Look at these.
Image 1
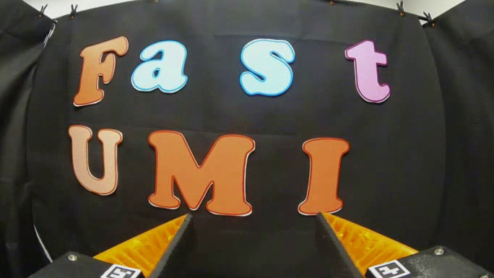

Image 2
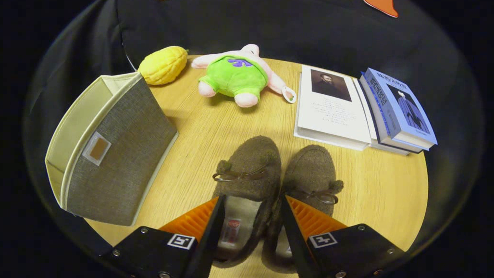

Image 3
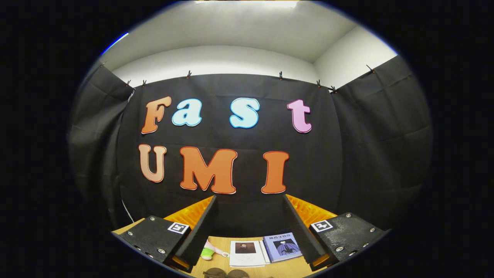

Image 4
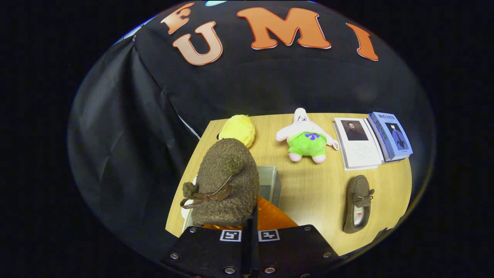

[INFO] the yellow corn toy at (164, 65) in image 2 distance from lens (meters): 0.356
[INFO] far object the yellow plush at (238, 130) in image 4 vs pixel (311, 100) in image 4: pixel (311, 100) in image 4
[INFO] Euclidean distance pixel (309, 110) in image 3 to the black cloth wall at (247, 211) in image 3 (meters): 0.977
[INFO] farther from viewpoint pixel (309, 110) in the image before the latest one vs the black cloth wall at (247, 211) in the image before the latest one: pixel (309, 110) in the image before the latest one
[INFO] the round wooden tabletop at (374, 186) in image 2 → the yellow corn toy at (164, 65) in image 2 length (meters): 0.619
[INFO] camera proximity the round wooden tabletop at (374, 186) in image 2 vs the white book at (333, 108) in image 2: round wooden tabletop
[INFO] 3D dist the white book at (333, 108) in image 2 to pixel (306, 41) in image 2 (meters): 0.348
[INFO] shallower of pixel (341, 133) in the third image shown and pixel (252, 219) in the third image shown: pixel (252, 219) in the third image shown
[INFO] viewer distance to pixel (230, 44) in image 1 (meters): 0.857
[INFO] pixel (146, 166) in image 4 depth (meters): 0.614
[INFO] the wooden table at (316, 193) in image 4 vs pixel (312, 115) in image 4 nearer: wooden table at (316, 193) in image 4
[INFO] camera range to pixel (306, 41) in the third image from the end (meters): 0.432
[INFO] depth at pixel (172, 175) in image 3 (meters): 0.718
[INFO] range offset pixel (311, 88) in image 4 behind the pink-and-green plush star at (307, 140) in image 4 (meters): 0.147
